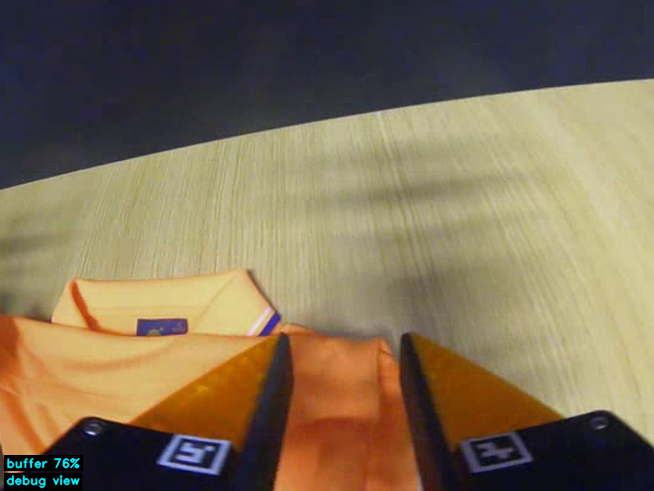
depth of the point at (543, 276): 19.4 centimeters
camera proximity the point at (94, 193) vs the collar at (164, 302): the collar at (164, 302)
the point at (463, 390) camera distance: 11.0 centimeters
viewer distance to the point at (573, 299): 18.3 centimeters
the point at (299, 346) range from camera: 18.9 centimeters
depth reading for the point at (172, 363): 19.0 centimeters
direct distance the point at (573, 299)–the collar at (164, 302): 23.4 centimeters
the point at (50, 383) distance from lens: 19.0 centimeters
